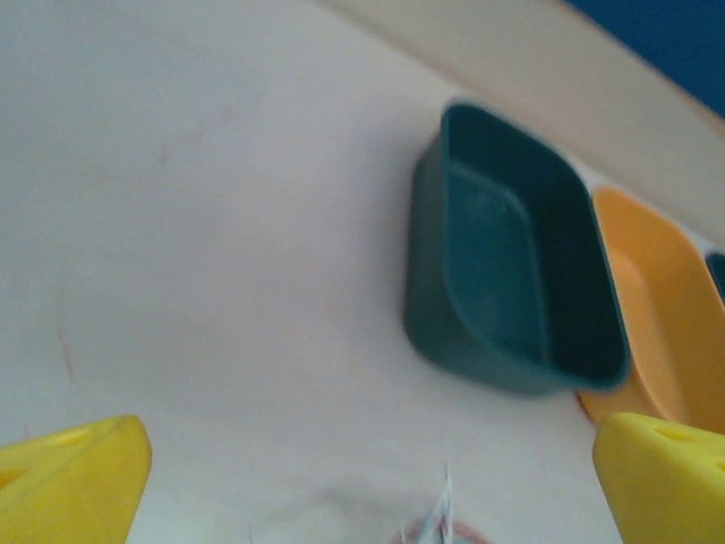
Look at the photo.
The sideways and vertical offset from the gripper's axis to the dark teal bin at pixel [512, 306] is 12.3 cm to the right and 11.8 cm down.
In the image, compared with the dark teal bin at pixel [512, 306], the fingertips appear lower.
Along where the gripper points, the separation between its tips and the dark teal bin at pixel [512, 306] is 25.9 cm.
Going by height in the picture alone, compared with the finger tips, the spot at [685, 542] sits lower.
